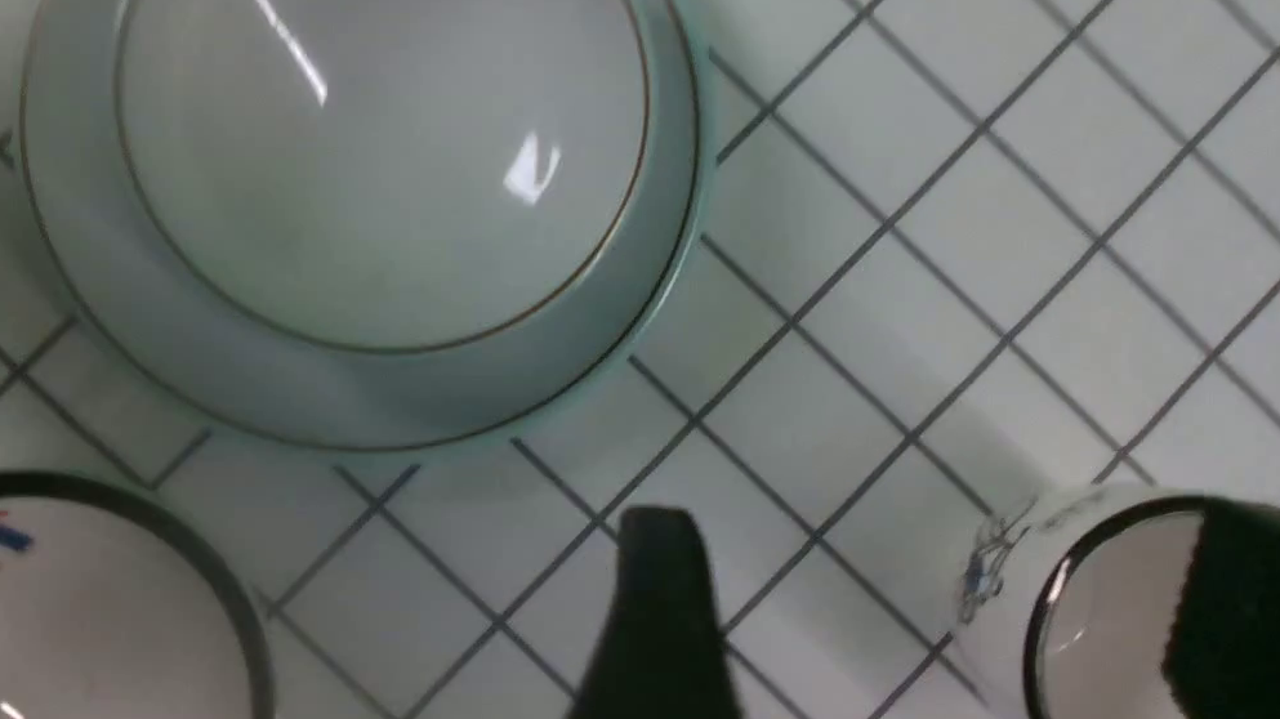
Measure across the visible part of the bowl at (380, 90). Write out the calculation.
Physical size ≈ 18.0 cm
Edge pixels: (19, 129), (713, 129)
Size in pixels = 713 - 19 = 694 px
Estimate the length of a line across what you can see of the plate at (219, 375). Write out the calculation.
Physical size ≈ 18.0 cm
Edge pixels: (21, 130), (712, 130)
Size in pixels = 712 - 21 = 691 px
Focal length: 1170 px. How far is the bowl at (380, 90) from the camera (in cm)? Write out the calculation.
Depth = focal length × physical size / size in pixels = 1170 × 18.0 / 694 = 30.3 cm
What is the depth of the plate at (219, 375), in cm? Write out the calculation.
Depth = focal length × physical size / size in pixels = 1170 × 18.0 / 691 = 30.5 cm
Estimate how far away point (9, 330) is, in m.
0.32
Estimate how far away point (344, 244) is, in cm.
29.9
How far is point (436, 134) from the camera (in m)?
0.31
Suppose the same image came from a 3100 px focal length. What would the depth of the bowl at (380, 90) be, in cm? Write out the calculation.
Depth = focal length × physical size / size in pixels = 3100 × 18.0 / 694 = 80.4 cm
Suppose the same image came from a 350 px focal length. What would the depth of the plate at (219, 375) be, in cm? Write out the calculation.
Depth = focal length × physical size / size in pixels = 350 × 18.0 / 691 = 9.1 cm
